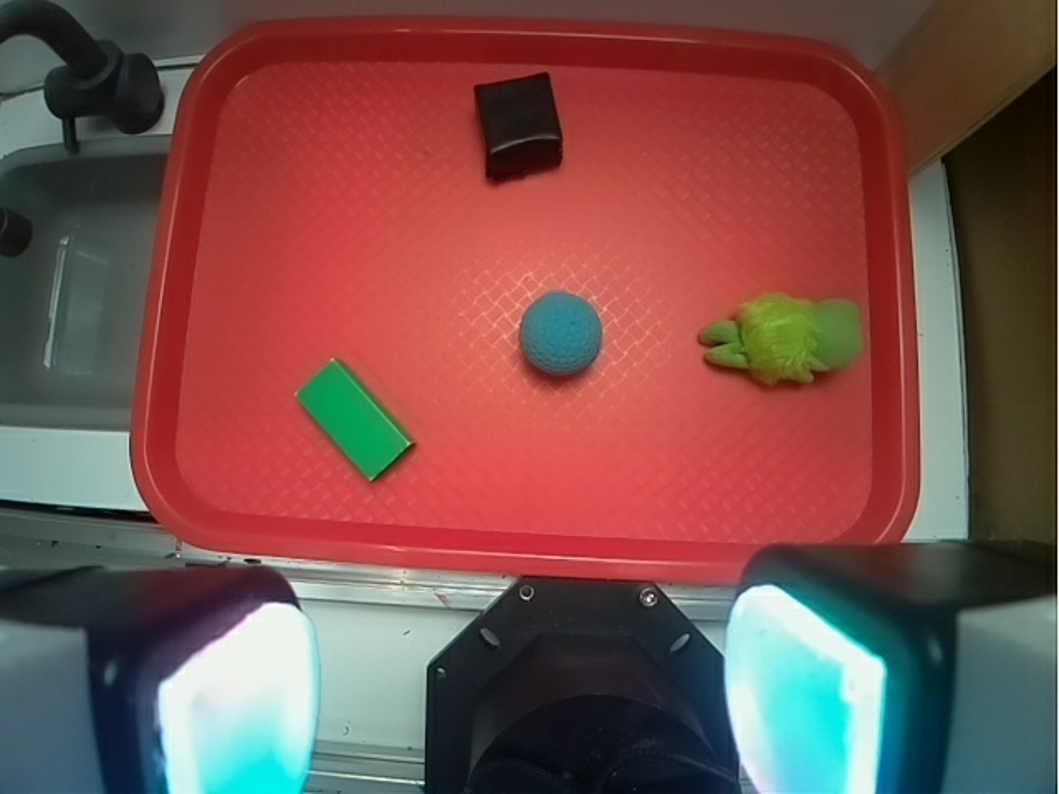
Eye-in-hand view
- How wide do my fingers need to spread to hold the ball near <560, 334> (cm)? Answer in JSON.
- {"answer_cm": 4.0}
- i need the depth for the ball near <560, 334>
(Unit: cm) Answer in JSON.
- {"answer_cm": 26.3}
